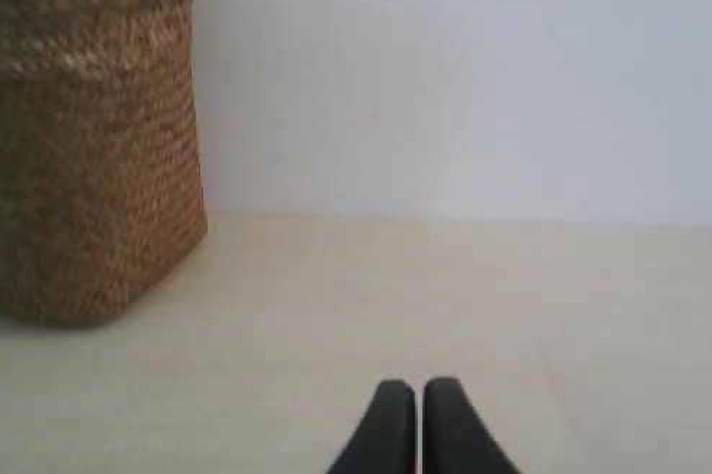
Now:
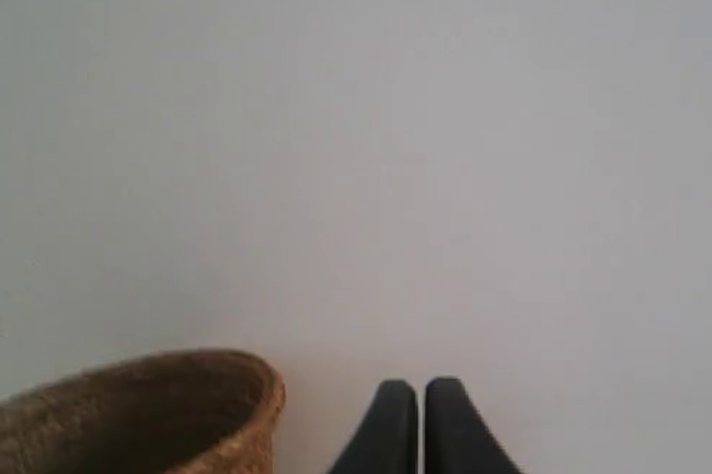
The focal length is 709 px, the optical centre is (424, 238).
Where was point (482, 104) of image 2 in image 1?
out of view
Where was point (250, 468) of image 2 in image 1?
[168, 26]
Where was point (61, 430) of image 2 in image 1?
out of view
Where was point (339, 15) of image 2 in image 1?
out of view
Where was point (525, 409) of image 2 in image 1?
[458, 63]
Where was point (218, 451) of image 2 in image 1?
out of view
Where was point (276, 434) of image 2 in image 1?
[197, 50]
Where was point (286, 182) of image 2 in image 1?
out of view
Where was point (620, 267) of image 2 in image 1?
out of view
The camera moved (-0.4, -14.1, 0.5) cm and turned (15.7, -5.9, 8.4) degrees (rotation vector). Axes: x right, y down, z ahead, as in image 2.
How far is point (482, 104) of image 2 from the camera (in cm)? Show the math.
Match in image 1: out of view, so can't triangulate
Depth by eye: about 57.3 cm
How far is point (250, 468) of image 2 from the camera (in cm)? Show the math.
Match in image 1: (168, 26)
Lens distortion: small
Without the rotation = (168, 26) rotated by (-15.7, 5.9, -8.4) degrees = (243, 261)
Parallax in y = 261 - 468 = -207 px
Pixels from centre = 261 - 238 = 23 px
Depth = (focal length * move down - pixels from centre * move ahead) / parallax = (709 * (-14.1) - 23 * 0.5) / (-207) = (-9996.9 - 11.5) / (-207) = -10008.4 / (-207) = 48.3 cm
